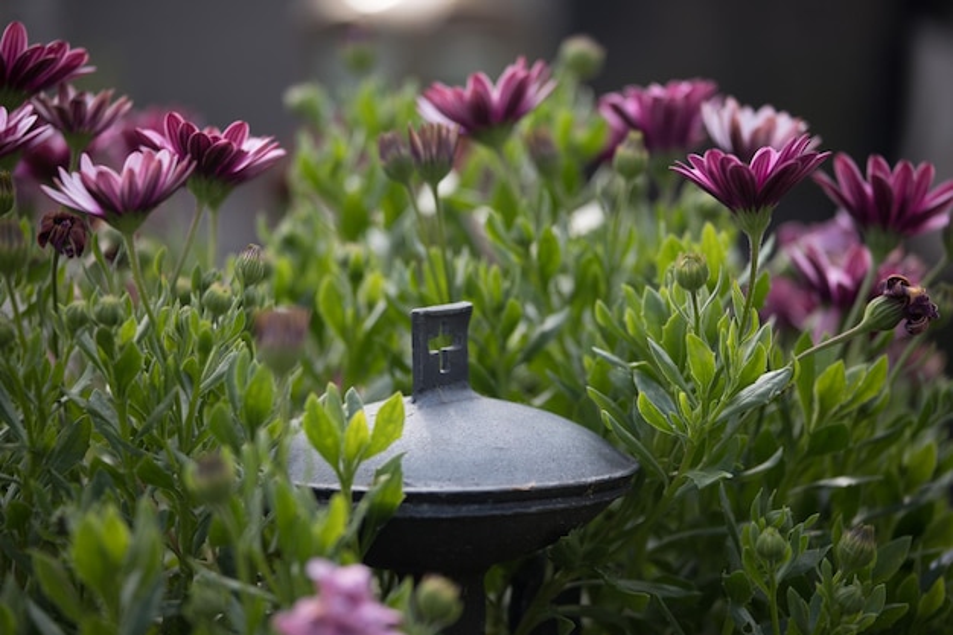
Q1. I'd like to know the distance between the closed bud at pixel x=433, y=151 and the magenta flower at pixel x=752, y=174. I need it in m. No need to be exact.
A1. Best guess: 0.15 m.

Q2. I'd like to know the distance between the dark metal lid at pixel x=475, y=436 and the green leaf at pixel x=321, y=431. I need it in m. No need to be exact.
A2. Best guess: 0.06 m.

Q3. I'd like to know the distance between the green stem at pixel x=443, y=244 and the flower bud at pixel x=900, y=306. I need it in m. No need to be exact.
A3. Best guess: 0.20 m.

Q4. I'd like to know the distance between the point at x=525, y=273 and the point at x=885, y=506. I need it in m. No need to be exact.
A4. Best guess: 0.18 m.

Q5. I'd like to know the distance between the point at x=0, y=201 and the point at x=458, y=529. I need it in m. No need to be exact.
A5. Best guess: 0.20 m.

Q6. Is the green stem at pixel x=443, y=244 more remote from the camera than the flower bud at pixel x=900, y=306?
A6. Yes

